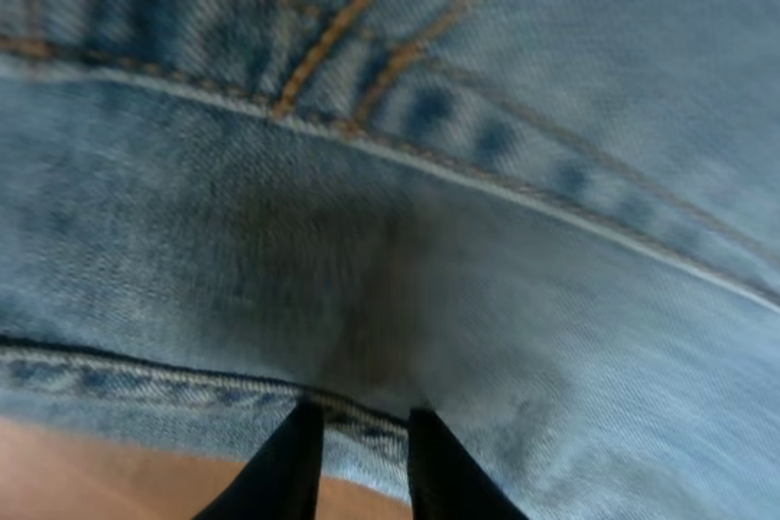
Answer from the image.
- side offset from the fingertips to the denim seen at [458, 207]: Right by 1.7 cm
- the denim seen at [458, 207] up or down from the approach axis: Up
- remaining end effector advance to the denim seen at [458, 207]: 1.1 cm
